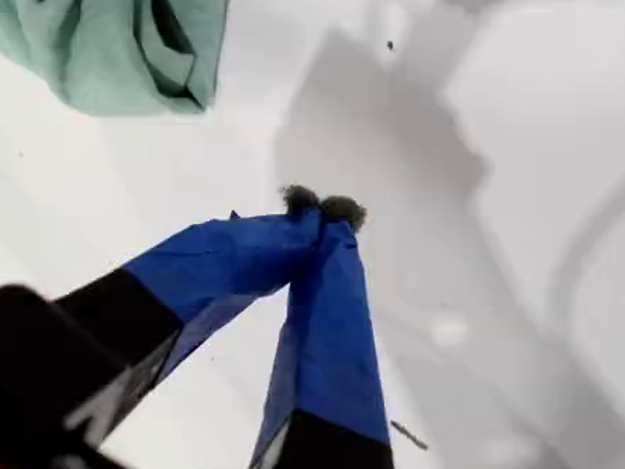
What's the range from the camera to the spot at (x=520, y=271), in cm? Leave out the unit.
23.1
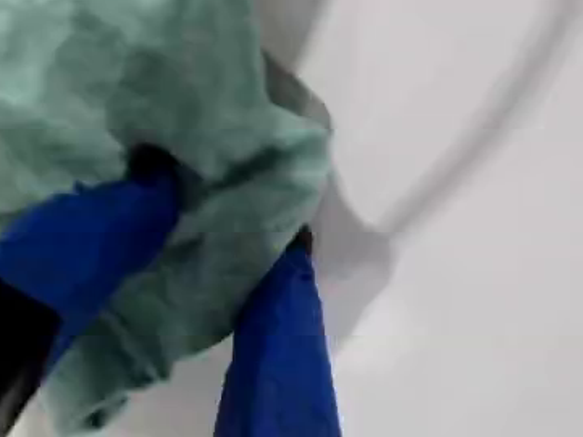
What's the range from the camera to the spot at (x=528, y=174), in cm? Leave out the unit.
17.6
